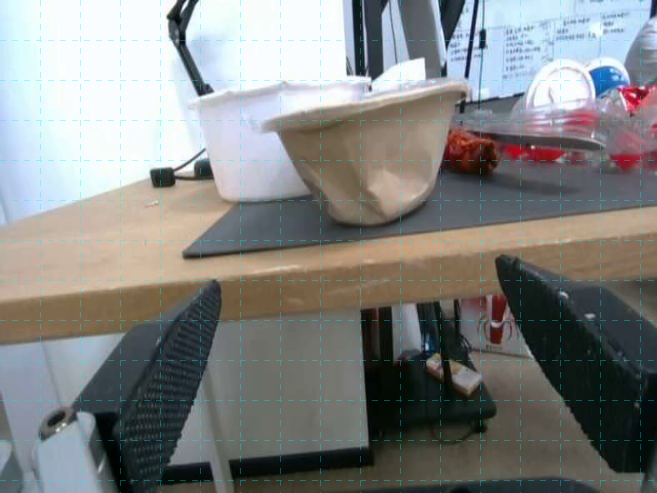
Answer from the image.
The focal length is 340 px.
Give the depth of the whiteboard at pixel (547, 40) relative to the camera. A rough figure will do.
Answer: 93 inches.
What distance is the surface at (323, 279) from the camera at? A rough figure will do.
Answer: 7 inches.
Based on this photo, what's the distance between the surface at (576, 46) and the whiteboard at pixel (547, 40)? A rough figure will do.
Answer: 8 inches.
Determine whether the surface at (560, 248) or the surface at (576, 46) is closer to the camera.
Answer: The surface at (560, 248).
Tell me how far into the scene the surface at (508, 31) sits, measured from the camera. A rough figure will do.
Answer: 92 inches.
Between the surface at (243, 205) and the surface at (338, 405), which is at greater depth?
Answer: The surface at (338, 405).
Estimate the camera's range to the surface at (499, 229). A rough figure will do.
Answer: 8 inches.
